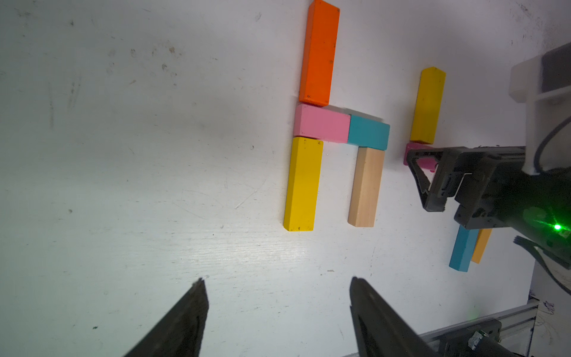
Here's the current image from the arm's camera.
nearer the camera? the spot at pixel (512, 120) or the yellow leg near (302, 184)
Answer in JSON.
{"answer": "yellow leg near (302, 184)"}
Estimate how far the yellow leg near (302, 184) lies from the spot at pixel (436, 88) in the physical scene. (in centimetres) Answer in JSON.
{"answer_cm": 22.3}
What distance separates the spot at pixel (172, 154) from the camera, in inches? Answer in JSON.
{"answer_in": 6.6}
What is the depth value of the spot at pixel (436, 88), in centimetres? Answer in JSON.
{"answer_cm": 26.1}
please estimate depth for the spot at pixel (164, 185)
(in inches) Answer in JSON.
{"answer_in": 6.6}
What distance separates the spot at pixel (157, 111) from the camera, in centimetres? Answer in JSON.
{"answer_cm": 16.0}
